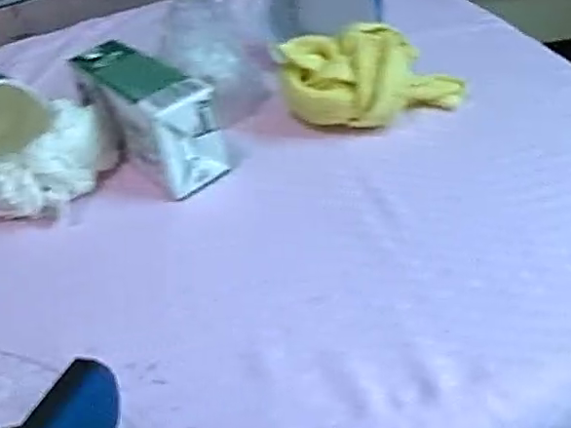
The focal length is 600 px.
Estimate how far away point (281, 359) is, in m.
0.229
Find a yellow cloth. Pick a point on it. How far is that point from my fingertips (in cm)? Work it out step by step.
Where the fingertips would meet: pixel (359, 350), depth ~ 13.1 cm
Yellow cloth: pixel (355, 77), depth ~ 33.7 cm
Forward = object depth - fingertip depth = 33.7 - 13.1 = 20.6 cm
Right of the fingertips ~ -0.3 cm
Down from the fingertips ~ -10.2 cm
Total distance = sqrt(forward**2 + right**2 + down**2) = sqrt(20.6**2 + (-0.3)**2 + (-10.2)**2) = 23.0 cm
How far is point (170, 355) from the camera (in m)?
0.231
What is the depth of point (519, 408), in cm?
20.8
